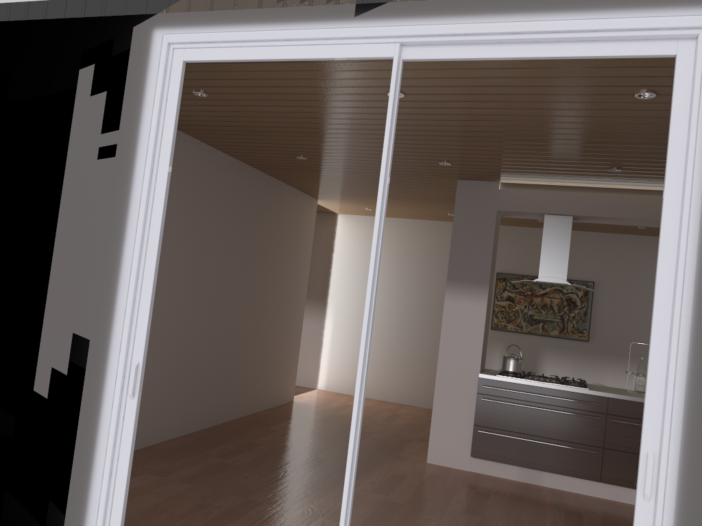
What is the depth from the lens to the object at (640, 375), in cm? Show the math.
Edges: (642, 357), (639, 393)
Actual size across the view: about 31.9 cm
Size in the image = sqrt((642 - 639)^2 + (393 - 357)^2) = 36 px
Focal length: about 610 px
Distance from the camera = focal length * actual size / size in the image = 610 * 31.9 / 36 = 540.5 cm
